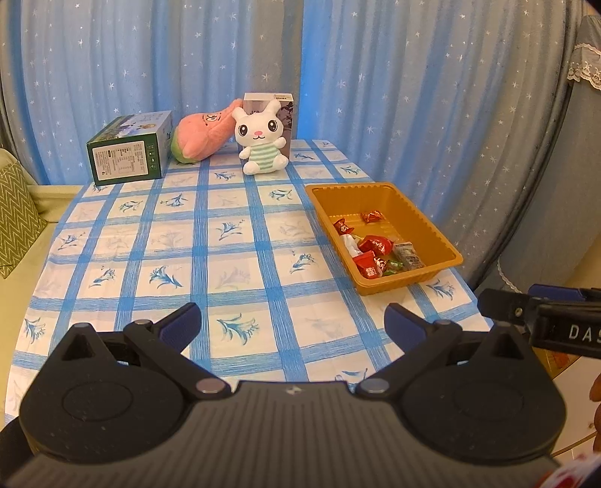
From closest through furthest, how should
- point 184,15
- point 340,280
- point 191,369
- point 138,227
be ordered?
point 191,369 < point 340,280 < point 138,227 < point 184,15

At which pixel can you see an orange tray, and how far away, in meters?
(425, 222), 0.505 meters

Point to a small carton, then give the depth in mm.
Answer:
(286,113), 705 mm

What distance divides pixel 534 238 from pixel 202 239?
1.28 meters

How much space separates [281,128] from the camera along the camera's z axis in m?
0.68

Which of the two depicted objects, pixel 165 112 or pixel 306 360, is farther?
pixel 165 112

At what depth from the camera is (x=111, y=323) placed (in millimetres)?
340

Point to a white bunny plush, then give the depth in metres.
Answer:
(261, 141), 0.667 metres

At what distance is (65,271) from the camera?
0.39m

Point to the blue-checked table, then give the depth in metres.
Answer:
(225, 244), 0.503 metres

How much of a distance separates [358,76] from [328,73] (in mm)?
108

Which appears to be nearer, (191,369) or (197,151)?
(191,369)

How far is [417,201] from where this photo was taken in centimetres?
115.9

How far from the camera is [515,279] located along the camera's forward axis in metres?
1.00

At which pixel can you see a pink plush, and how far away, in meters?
[203, 137], 0.694 meters

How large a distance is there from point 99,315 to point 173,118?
807 millimetres

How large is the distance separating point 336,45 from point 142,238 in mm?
836

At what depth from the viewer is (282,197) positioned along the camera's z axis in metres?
0.64

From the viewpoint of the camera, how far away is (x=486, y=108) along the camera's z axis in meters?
0.86

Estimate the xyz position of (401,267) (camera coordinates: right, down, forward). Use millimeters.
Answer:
(194, 55, 475)

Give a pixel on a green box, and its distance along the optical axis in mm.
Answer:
[132,154], 607 mm

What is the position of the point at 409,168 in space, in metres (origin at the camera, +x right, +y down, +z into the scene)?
(0.473, -0.281, 1.052)

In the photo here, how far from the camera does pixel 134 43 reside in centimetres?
69.0
